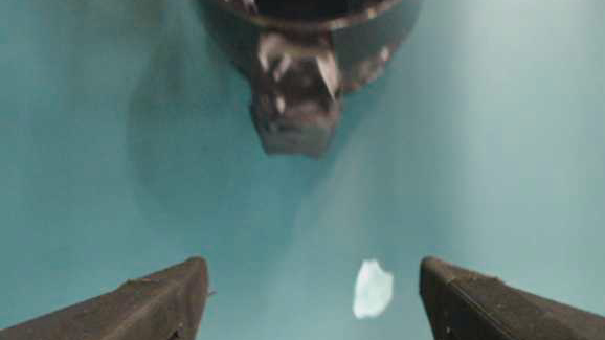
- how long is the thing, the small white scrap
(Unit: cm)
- 1.8 cm.
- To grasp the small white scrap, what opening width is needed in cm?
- 1.2 cm.
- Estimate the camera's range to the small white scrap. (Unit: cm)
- 21.0 cm.
